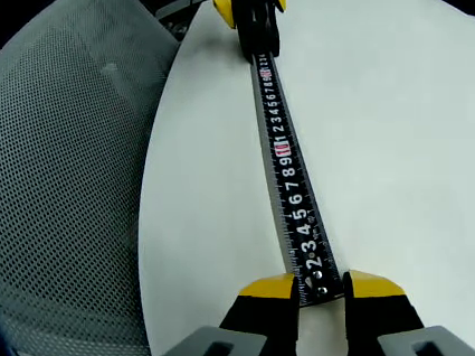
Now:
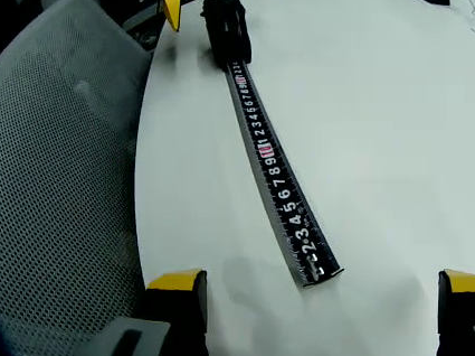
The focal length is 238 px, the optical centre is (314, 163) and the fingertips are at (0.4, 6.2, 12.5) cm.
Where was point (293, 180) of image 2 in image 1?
[307, 185]
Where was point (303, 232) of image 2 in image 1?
[310, 244]
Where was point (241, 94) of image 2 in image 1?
[264, 87]
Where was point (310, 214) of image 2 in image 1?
[320, 225]
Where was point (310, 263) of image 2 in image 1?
[313, 280]
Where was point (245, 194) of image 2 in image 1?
[254, 194]
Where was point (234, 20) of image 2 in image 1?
[262, 11]
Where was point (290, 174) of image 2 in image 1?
[304, 177]
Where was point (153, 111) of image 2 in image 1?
[174, 98]
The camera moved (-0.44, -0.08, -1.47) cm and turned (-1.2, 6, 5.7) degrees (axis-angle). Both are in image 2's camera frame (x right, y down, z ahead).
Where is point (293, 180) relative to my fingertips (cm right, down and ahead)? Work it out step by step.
Same point in image 1: (307, 185)
Lens distortion: small
With the camera's turn undone = (307, 185) rotated by (1.2, -6, -5.7) degrees = (284, 182)
Disparity in x = 284 - 293 = -9 px, too small to triangulate
Estimated depth ≈ 16.2 cm
Right of the camera = (x - centre x) * depth / focal length = (293 - 314) * 16.2 / 238 = -1.4 cm
Down from the camera = (y - centre y) * depth / focal length = (180 - 163) * 16.2 / 238 = 1.2 cm
From the fingertips = (right, down, depth) - fingertips = (-1.4, 1.2, 16.2) - (0.4, 6.2, 12.5) = (-1.8, -5.0, 3.7) cm
Would the fingertips close on that exact spot? no
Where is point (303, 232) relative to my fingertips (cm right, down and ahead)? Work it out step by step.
Same point in image 1: (310, 244)
Lens distortion: small
With the camera's turn undone = (310, 244) rotated by (1.2, -6, -5.7) degrees = (293, 240)
Disparity in x = 293 - 303 = -10 px
Pixels from centre = 293 - 314 = -21 px
Depth = (focal length * move right - pixels from centre * move ahead) / disparity = (238 * (-0.44) - (-21) * (-1.47)) / (-10) = (-104.72 - 30.87) / (-10) = -135.59 / (-10) = 13.6 cm
Right of the camera = (x - centre x) * depth / focal length = (303 - 314) * 13.6 / 238 = -0.6 cm
Down from the camera = (y - centre y) * depth / focal length = (232 - 163) * 13.6 / 238 = 3.9 cm
From the fingertips = (right, down, depth) - fingertips = (-0.6, 3.9, 13.6) - (0.4, 6.2, 12.5) = (-1.0, -2.3, 1.1) cm
Would the fingertips close on that exact spot? no
